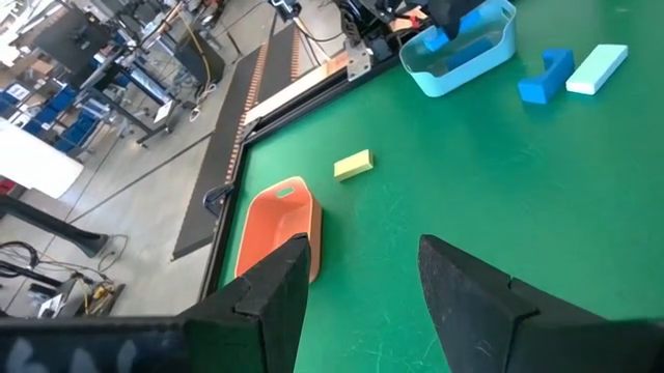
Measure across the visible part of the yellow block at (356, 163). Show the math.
Actual span ≈ 6.3 cm
Opposite edges: (334, 173), (371, 157)
Span in the image = √((371 - 334)² + (173 - 157)²) = 40 px
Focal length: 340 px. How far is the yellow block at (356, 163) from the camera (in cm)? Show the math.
Distance = focal length · actual span / span in the image = 340 · 6.3 / 40 = 53.5 cm
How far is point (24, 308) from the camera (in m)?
3.154
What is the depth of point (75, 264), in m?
3.418
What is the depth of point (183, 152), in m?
3.702
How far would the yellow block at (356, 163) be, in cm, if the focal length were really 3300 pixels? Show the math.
Distance = focal length · actual span / span in the image = 3300 · 6.3 / 40 = 519.8 cm
